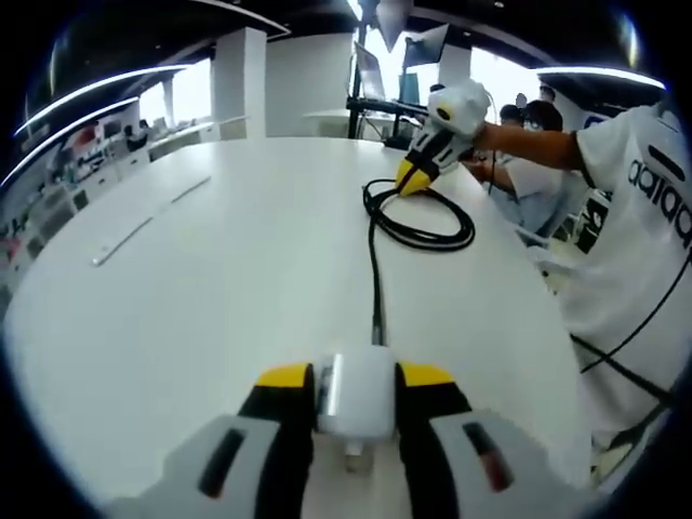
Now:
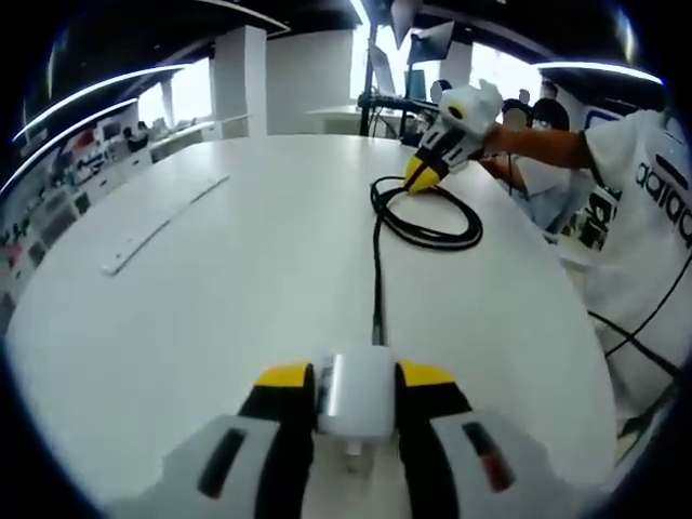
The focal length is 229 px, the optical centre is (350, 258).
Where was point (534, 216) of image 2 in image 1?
[523, 219]
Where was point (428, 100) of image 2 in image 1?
[422, 103]
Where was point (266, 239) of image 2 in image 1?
[222, 237]
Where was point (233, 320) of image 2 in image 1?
[179, 306]
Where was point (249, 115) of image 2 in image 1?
[247, 116]
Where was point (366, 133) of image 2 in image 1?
[354, 136]
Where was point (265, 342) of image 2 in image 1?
[199, 326]
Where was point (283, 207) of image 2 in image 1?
[245, 207]
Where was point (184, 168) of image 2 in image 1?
[172, 169]
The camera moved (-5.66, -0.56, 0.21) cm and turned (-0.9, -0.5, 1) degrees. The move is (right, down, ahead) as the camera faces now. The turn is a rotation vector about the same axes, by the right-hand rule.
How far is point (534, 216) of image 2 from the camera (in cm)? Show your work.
Same point in image 1: (523, 219)
Lens distortion: too large to triangulate
Estimated depth: about 67.9 cm
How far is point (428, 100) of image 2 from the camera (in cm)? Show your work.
Same point in image 1: (422, 103)
Lens distortion: too large to triangulate
Estimated depth: about 120.9 cm
